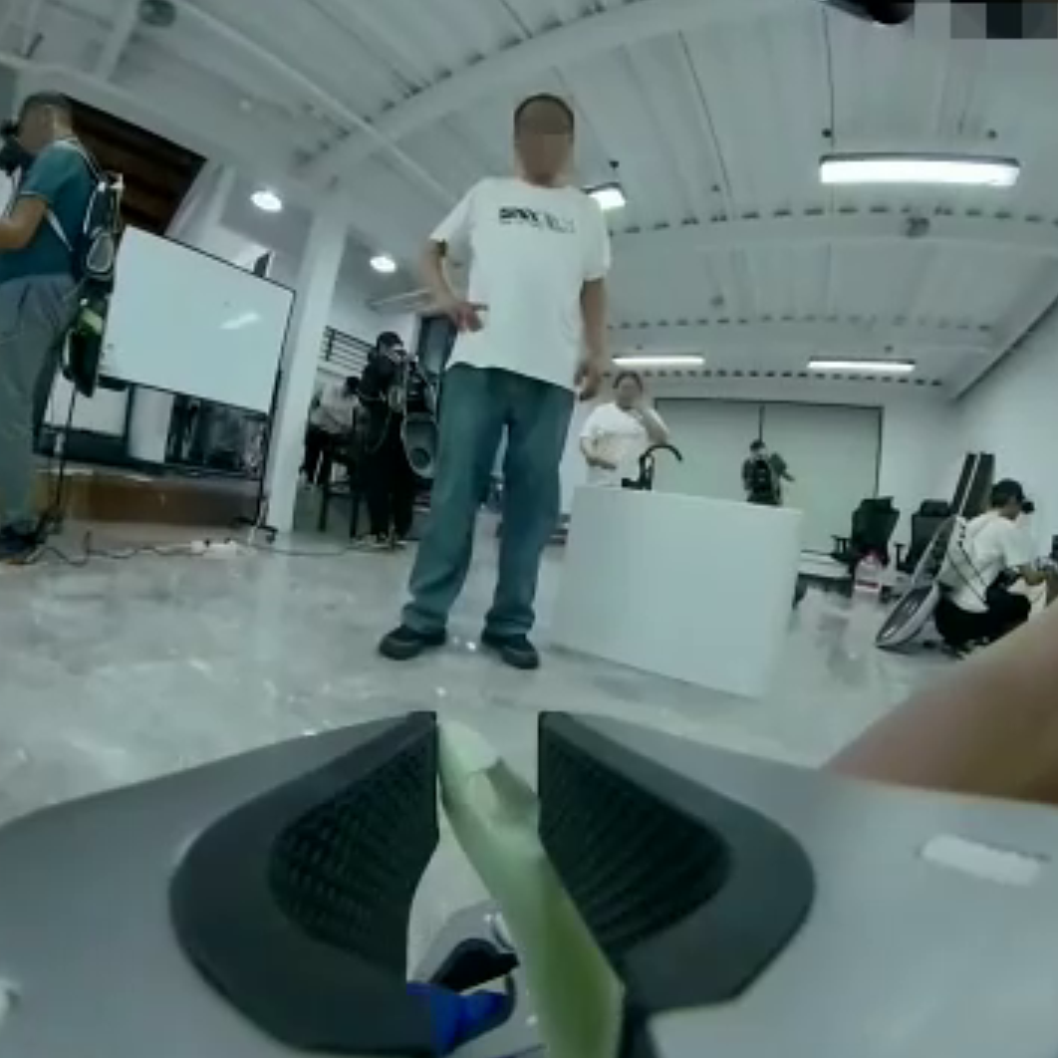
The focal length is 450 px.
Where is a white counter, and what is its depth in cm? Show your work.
Pixel: (673, 590)
Opposite edges: (564, 562), (790, 607)
Size in the image = sqrt((790 - 564)^2 + (607 - 562)^2) = 230 px
Real size ≈ 70.9 cm
Distance = focal length * real size / size in the image = 450 * 70.9 / 230 = 138.7 cm
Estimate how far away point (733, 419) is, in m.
4.753
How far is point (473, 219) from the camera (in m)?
1.264
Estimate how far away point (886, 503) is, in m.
3.940
